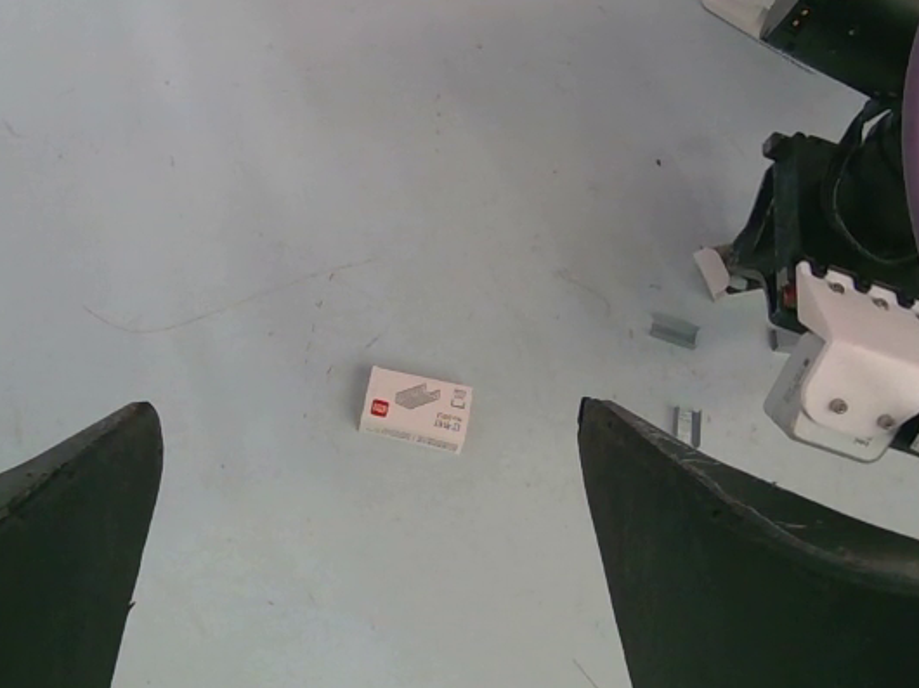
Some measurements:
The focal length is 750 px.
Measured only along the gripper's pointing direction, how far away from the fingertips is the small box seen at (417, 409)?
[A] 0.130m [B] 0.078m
A
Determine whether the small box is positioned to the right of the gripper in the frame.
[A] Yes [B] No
A
